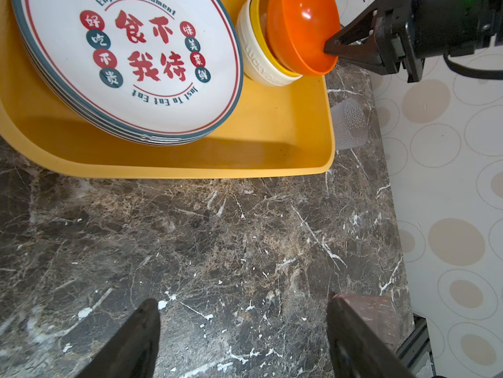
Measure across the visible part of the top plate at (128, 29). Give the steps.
Physical size ≈ 19.4 cm
Edge pixels: (30, 50), (239, 50)
Size in pixels = 239 - 30 = 209 px
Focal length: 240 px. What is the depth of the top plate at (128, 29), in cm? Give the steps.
Depth = focal length × physical size / size in pixels = 240 × 19.4 / 209 = 22.3 cm
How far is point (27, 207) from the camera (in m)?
0.184
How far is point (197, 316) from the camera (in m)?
0.251
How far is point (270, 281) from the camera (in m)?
0.320
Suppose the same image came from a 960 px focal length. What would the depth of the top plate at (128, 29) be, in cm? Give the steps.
Depth = focal length × physical size / size in pixels = 960 × 19.4 / 209 = 89.1 cm
